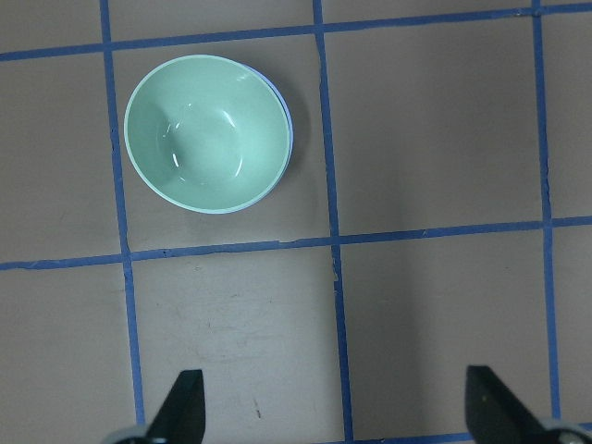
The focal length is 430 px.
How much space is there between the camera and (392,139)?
491mm

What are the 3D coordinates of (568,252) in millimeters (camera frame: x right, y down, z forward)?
(304, 36, 495)

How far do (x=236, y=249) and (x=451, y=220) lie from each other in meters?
0.250

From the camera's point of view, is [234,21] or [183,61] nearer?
[183,61]

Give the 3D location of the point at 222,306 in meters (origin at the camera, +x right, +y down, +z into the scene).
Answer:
(-0.095, 0.100, 0.508)

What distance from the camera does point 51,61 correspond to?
0.490 meters

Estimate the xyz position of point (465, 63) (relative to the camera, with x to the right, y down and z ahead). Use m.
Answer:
(0.180, -0.176, 0.479)

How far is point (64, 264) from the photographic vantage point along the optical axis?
0.507 meters

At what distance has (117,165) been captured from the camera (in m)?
0.499

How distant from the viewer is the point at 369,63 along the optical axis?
48.5 cm

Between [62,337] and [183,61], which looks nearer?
[183,61]

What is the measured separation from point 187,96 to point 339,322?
0.304 m

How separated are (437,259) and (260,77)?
0.920 feet

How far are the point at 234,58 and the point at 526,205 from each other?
1.217 ft

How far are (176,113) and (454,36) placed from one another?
0.317 metres

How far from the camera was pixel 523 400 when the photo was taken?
51.4 centimetres

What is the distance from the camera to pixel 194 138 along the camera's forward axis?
48.1cm

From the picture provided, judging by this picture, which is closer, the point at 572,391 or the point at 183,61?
the point at 183,61

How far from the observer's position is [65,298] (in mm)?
509

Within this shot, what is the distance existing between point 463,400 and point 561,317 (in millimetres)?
150

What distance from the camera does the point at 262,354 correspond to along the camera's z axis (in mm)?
511
